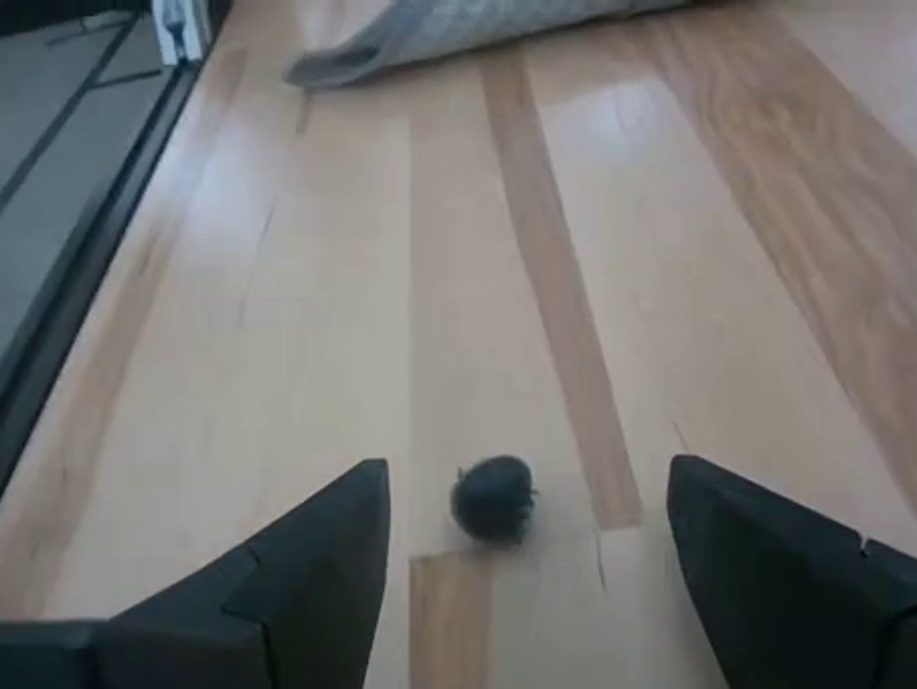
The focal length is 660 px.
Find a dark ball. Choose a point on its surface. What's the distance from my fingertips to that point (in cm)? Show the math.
Where the fingertips would meet: at (531, 481), depth ≈ 10.9 cm
Dark ball: at (494, 493), depth ≈ 11.5 cm
Forward = object depth − fingertip depth = 11.5 − 10.9 = 0.6 cm
Right of the fingertips ≈ -0.6 cm
Down from the fingertips ≈ 0.3 cm
Straight-line distance = √(forward² + right² + down²) = √(0.6² + (-0.6)² + 0.3²) = 0.9 cm
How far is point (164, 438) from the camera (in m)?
0.153
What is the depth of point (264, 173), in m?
0.224
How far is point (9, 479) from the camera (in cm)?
15.6
